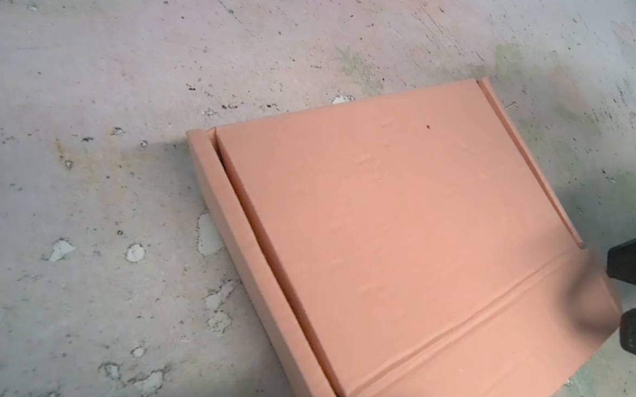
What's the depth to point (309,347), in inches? 4.5 inches
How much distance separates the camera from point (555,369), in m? 0.132 meters
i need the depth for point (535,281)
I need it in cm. 15.0 centimeters
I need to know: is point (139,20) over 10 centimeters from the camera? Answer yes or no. yes
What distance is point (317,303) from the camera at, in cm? 12.1 centimeters
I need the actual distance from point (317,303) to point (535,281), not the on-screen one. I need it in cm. 10.3 centimeters
